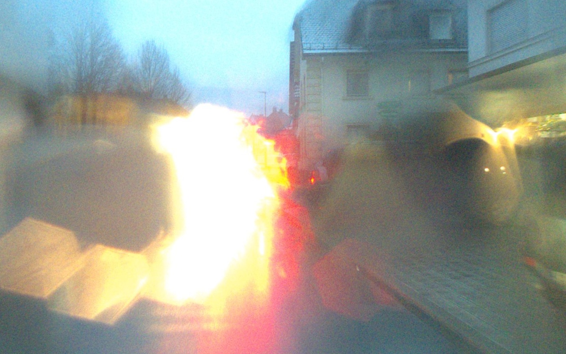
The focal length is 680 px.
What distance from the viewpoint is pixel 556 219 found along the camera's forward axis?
5.87 metres

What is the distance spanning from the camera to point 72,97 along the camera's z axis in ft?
95.1

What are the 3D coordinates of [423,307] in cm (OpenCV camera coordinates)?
(153, 135, 751)

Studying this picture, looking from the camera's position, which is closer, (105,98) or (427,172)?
(427,172)

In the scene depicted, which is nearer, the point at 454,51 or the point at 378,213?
the point at 378,213

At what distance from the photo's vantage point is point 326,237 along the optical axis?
1429cm

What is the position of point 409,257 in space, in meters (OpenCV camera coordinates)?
(2.02, 1.22, 11.05)

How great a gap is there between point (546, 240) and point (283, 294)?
3180 mm

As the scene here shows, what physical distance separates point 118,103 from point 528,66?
59.4 ft

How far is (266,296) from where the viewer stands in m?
7.81

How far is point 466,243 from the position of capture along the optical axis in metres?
12.3

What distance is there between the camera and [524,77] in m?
19.3

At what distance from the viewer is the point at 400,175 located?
48.5 ft

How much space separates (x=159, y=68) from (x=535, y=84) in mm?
48905

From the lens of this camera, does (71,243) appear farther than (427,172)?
Yes

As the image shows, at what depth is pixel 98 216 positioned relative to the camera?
29.6 meters

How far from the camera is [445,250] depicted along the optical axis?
1150 cm

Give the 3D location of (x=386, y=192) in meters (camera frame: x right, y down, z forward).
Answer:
(2.23, 0.30, 14.80)

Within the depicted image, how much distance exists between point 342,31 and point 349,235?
22206mm

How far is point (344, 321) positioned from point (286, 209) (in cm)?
1469

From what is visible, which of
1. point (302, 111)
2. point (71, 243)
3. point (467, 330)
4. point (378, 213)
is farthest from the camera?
point (302, 111)

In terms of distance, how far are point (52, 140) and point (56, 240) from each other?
13.4 feet

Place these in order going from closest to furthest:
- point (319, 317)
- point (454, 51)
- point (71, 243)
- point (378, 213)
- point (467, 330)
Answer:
point (467, 330)
point (319, 317)
point (378, 213)
point (71, 243)
point (454, 51)
